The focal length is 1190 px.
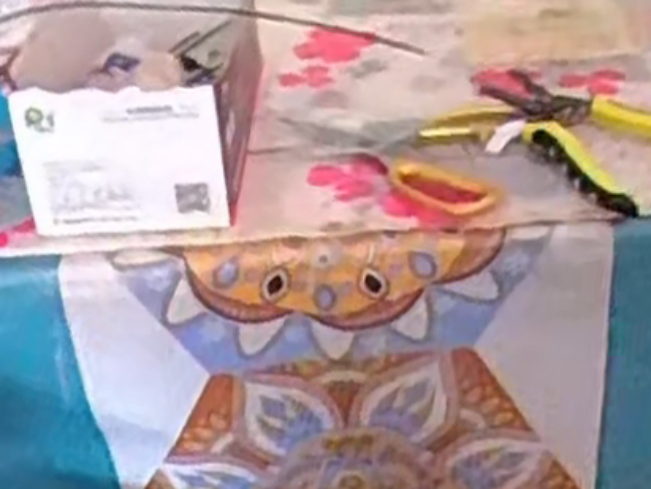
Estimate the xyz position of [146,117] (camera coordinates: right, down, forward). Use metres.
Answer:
(-0.102, -0.072, 0.674)

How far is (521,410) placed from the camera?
77.0cm

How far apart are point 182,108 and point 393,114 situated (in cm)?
20.0

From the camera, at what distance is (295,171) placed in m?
0.765

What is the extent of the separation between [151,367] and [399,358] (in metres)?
0.154

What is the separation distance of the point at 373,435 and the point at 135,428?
154 millimetres

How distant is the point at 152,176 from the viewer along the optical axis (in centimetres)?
69.9

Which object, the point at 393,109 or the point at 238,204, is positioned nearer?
the point at 238,204

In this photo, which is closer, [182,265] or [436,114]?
[182,265]

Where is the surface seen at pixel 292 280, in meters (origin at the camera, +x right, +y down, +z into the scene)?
(-0.020, 0.021, 0.699)

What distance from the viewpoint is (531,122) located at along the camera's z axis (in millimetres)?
772

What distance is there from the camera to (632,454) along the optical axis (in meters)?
0.798

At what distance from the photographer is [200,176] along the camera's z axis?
27.51 inches

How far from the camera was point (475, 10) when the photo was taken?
3.157 feet

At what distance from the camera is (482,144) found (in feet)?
2.511

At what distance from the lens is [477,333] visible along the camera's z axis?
73.0 centimetres

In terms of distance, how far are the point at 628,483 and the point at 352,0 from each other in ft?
1.503

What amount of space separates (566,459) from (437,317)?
6.07 inches

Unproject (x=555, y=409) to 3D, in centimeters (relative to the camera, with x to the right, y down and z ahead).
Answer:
(14.7, 10.6, 77.2)

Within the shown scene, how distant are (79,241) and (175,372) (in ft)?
0.327
